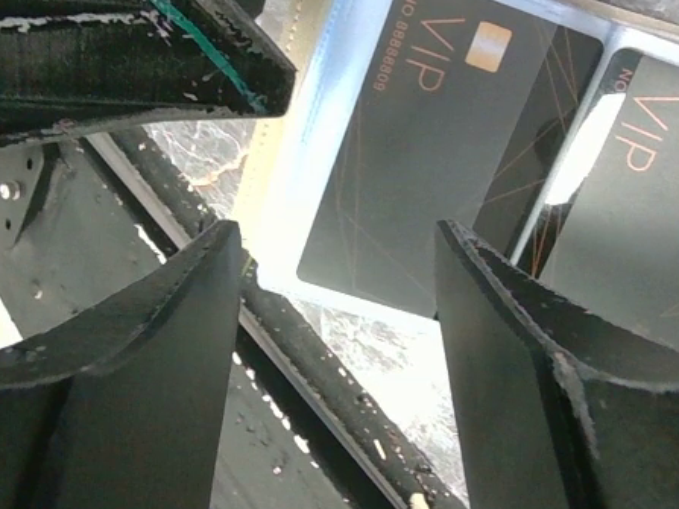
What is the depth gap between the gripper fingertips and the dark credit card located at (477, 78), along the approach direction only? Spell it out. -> Four centimetres
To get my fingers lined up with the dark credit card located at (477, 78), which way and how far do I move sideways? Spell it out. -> Right three centimetres
